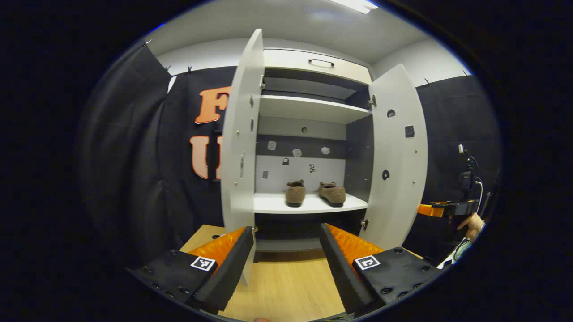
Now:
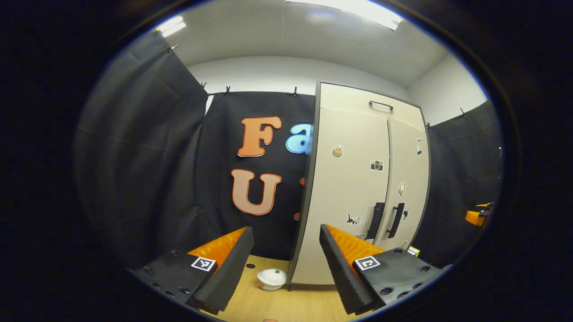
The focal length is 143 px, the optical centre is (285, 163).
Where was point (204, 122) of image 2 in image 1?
[166, 99]
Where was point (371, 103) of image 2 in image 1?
[311, 60]
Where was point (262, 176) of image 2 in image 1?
[218, 139]
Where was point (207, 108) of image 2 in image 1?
[170, 87]
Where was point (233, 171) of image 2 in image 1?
[192, 139]
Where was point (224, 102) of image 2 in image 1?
[186, 80]
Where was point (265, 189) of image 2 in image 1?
[221, 152]
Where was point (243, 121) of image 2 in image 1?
[201, 93]
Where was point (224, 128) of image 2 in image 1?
[184, 102]
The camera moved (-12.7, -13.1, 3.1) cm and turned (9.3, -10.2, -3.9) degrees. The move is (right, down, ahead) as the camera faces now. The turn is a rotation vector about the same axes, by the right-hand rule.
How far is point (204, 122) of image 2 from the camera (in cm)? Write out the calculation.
In image 1: (166, 99)
Lens distortion: too large to triangulate
Depth by eye ≈ 90.8 cm
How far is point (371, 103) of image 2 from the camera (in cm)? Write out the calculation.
In image 1: (311, 60)
Lens distortion: too large to triangulate
Depth by eye ≈ 47.0 cm
